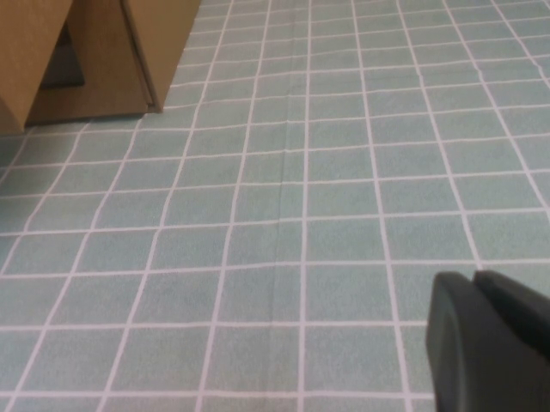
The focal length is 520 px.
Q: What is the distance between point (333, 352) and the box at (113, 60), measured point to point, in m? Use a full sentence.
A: Point (333, 352) and the box at (113, 60) sit about 0.302 m from each other.
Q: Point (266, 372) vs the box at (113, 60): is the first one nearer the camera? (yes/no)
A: Yes
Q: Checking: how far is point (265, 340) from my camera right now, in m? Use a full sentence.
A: Measured from the camera, point (265, 340) is 0.270 m away.
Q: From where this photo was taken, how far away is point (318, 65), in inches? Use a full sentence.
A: Seen from the camera, point (318, 65) lies at a depth of 19.7 in.
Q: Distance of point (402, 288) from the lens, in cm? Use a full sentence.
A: Relative to the camera, point (402, 288) sits at a depth of 28.5 cm.
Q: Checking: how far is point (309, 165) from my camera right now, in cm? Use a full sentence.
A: Point (309, 165) sits 38.2 cm from the camera.
